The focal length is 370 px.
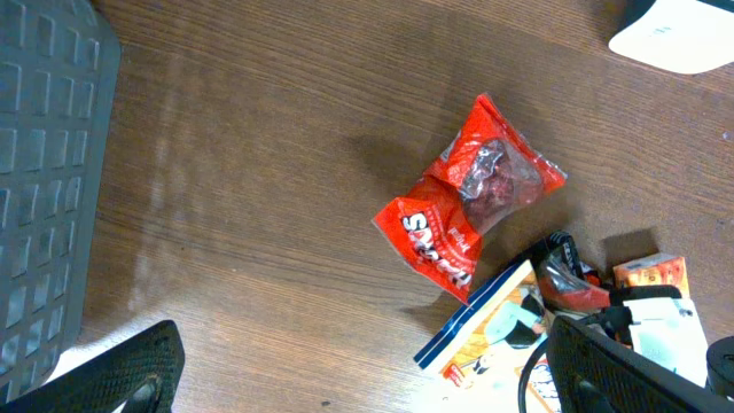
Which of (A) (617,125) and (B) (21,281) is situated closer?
(B) (21,281)

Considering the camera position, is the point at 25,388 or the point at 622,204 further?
the point at 622,204

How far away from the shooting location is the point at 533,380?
13.98 inches

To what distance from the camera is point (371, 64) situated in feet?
1.068

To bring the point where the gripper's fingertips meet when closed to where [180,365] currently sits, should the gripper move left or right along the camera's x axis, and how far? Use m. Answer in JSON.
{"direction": "left", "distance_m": 0.047}

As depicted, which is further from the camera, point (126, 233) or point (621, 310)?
point (126, 233)

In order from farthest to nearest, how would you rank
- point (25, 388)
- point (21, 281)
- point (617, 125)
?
point (617, 125), point (25, 388), point (21, 281)

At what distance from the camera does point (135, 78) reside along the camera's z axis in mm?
324

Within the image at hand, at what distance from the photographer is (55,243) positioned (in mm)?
282

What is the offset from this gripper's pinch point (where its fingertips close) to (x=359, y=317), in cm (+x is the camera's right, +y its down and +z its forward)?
(-0.7, 7.2, 26.5)

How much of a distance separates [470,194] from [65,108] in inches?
12.30

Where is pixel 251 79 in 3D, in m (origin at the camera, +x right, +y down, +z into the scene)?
(-0.102, -0.112, 0.325)

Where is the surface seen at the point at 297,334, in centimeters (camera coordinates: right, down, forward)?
(-6.8, 12.3, 36.1)

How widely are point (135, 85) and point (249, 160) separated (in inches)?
4.61

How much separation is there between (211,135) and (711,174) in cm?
46.3

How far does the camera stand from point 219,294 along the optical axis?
13.93 inches

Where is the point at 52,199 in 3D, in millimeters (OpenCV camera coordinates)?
(-229, -6, 266)

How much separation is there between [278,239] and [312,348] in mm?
113

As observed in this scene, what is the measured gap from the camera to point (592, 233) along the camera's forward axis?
0.351 metres

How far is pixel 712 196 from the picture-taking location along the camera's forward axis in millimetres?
348

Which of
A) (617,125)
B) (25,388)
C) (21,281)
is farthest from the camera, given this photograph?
(617,125)

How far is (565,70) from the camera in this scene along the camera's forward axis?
329 millimetres

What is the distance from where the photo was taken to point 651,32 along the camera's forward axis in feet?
0.945

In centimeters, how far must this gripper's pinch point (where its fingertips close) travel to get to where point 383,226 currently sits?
20.6

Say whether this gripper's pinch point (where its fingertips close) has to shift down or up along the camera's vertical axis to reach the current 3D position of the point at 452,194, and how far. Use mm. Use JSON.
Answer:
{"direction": "up", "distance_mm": 45}

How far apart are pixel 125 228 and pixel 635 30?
46.8cm

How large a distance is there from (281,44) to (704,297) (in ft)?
1.540
